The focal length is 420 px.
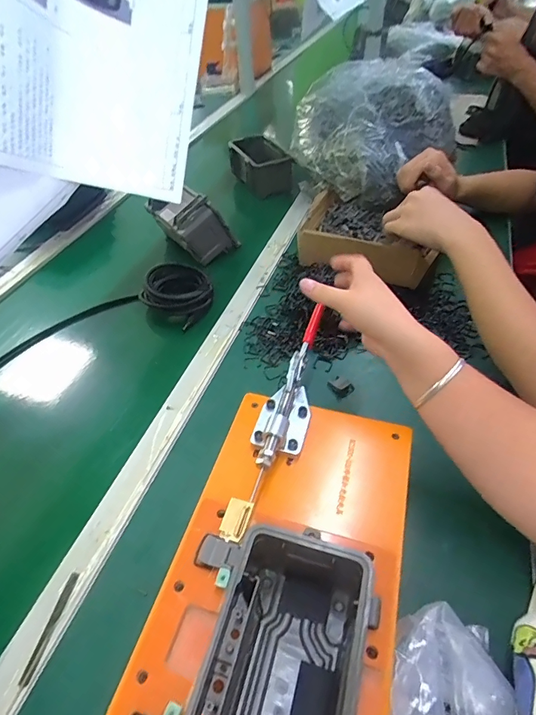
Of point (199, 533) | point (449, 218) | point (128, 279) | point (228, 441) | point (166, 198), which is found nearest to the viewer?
point (199, 533)

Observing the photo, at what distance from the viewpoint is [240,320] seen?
25.99 inches

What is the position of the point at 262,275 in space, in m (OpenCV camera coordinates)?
(-0.009, -0.144, 0.738)

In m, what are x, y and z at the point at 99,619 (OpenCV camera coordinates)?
(-0.152, 0.236, 0.379)

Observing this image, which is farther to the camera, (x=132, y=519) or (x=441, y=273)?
(x=441, y=273)

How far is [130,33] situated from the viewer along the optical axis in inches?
12.87

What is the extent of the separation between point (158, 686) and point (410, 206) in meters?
0.574

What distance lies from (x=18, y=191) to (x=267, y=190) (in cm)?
71.5

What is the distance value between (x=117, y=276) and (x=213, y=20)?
0.891m

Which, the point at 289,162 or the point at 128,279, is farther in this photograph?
the point at 128,279

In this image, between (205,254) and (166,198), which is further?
(205,254)

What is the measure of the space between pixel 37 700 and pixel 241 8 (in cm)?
158.9

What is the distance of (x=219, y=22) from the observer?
1.285 meters

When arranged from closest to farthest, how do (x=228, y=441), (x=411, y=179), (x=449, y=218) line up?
(x=228, y=441), (x=449, y=218), (x=411, y=179)

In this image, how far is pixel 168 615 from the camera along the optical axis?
0.983 ft

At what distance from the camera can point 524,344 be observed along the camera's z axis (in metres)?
0.511

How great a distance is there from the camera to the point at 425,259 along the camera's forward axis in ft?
2.247

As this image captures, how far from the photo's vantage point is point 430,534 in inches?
16.84

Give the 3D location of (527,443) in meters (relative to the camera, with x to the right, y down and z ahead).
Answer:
(0.230, 0.076, 0.372)

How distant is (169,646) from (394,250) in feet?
1.950

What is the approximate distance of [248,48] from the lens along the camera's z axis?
4.265 feet

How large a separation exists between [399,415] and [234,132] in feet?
4.555

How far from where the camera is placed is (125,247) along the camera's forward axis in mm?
1018
